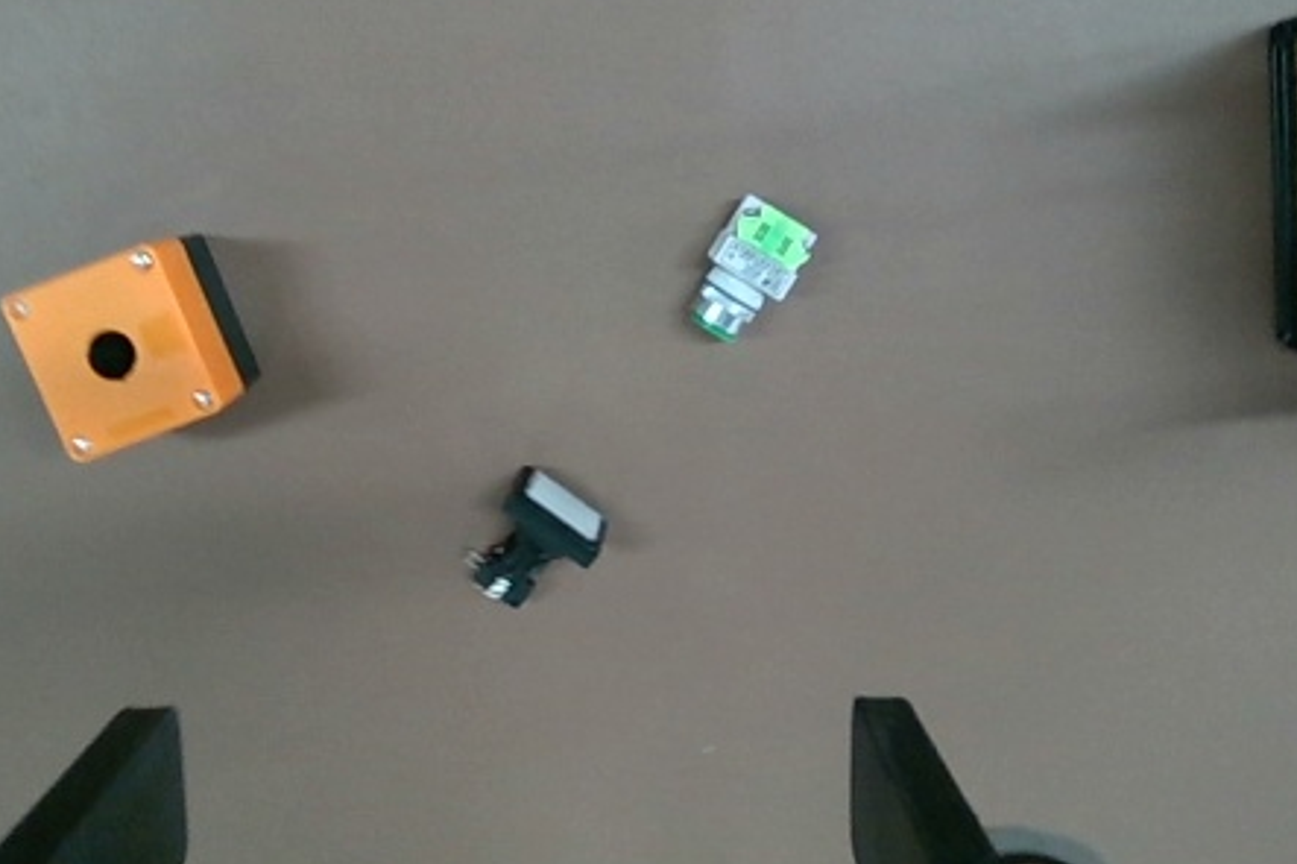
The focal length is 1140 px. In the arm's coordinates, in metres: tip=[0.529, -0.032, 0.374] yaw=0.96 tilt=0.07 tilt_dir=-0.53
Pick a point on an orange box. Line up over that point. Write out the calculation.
Orange box: pixel (133, 344)
Where the gripper would land: (569, 303)
Offset right in the picture ≈ -0.187 m
Offset up in the picture ≈ -0.005 m
Picture right, in the arm's axes = (cos(yaw), sin(yaw)) = (cos(0.96), sin(0.96)) = (0.574, 0.819)
Picture up, in the arm's axes = (-sin(yaw), cos(yaw)) = (-0.819, 0.574)
Move = offset right * picture right + offset up * picture up = -0.187 * (0.574, 0.819) + (-0.005) * (-0.819, 0.574) = (-0.103, -0.156) m
Goal = tip + move = (0.529, -0.032) + (-0.103, -0.156) = (0.426, -0.188) m
Distance to move = sqrt((-0.103)^2 + (-0.156)^2) = 0.187 m
Lined up before the move (within 0.02 m)? 0.187 >= 0.02, so no
